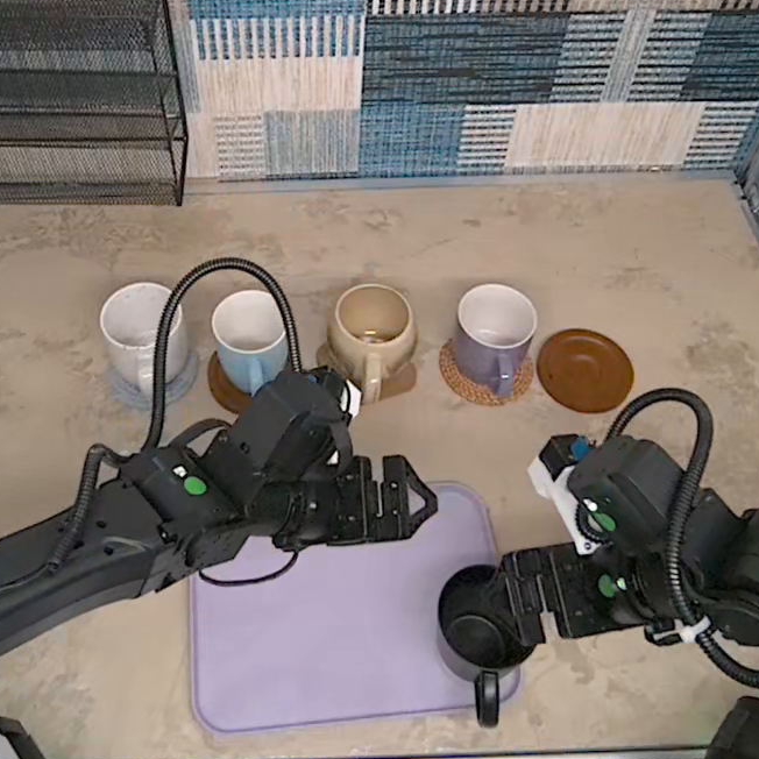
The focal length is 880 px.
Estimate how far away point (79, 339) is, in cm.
107.2
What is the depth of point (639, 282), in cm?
112.5
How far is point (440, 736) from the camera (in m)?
0.796
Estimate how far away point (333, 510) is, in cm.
69.3
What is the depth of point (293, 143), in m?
1.218
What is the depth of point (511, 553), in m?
0.664
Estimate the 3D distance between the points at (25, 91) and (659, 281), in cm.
84.5
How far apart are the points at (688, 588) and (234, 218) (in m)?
0.782
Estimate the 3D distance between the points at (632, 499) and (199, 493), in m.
0.281
